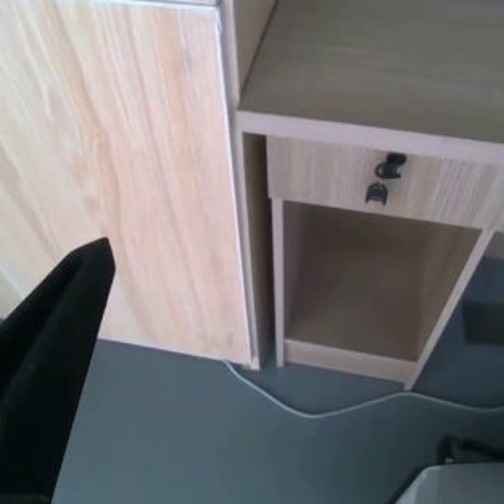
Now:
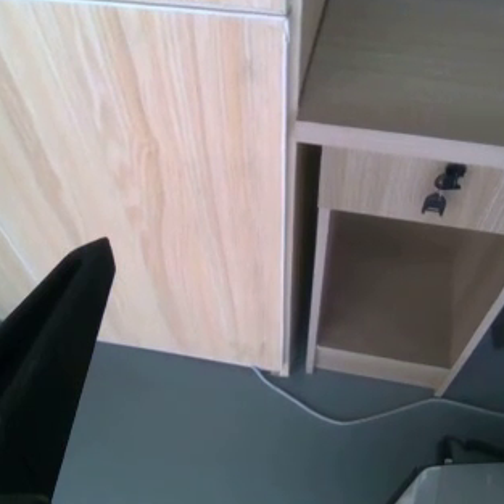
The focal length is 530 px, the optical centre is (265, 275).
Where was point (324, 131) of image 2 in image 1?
[266, 120]
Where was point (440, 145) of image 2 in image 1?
[379, 134]
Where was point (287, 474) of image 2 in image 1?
[254, 465]
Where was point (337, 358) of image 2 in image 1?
[306, 351]
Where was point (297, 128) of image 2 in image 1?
[239, 117]
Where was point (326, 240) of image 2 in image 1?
[282, 231]
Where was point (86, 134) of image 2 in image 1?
[37, 124]
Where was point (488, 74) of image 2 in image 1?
[431, 66]
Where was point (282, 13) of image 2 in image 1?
[212, 3]
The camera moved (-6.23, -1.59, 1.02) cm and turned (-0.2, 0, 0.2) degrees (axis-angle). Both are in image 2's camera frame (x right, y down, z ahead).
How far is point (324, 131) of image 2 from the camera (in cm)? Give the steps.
In image 1: (266, 120)
Lens distortion: small
Corrected for the turn = (266, 120) rotated by (0.2, 0, -0.2) degrees = (265, 118)
Shift in x = 265 - 324 = -59 px
Pixels from centre = 265 - 265 = 0 px
Depth = (focal length × move right - pixels from centre × move ahead) / shift = (530 × (-6.23) - 0 × 1.02) / (-59) = (-3301.9 - 0) / (-59) = -3301.9 / (-59) = 56.0 cm
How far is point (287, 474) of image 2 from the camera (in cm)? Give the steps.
In image 1: (254, 465)
Lens distortion: small
Corrected for the turn = (254, 465) rotated by (0.2, 0, -0.2) degrees = (255, 463)
Shift in x = 255 - 287 = -32 px
Pixels from centre = 255 - 265 = -10 px
Depth = (focal length × move right - pixels from centre × move ahead) / shift = (530 × (-6.23) - (-10) × 1.02) / (-32) = (-3301.9 - (-10.2)) / (-32) = -3291.7 / (-32) = 102.9 cm
